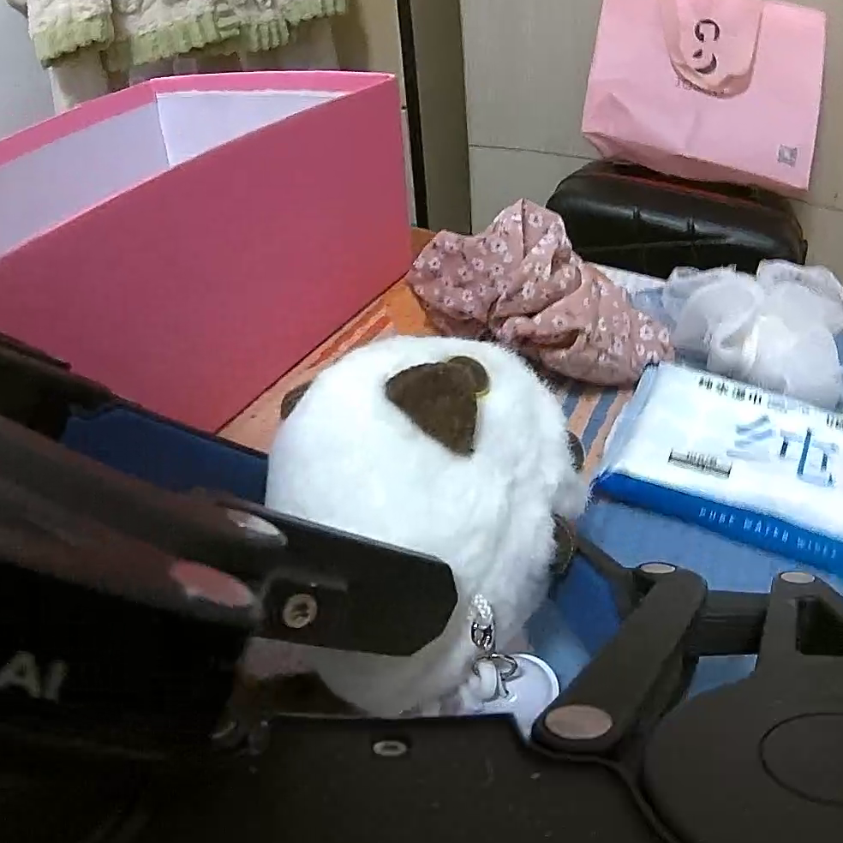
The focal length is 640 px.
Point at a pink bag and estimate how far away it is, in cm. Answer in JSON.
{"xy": [704, 80], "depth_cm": 68.1}
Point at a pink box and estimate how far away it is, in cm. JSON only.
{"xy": [176, 239], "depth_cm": 20.9}
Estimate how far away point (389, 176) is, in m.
0.31
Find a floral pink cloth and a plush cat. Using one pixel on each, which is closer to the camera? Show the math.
Floral pink cloth: at (514, 281), depth ≈ 24.2 cm
Plush cat: at (438, 448), depth ≈ 11.0 cm
Depths: 11.0 < 24.2
Closer to the camera: plush cat
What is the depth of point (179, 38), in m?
0.85
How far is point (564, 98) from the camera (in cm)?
90.5
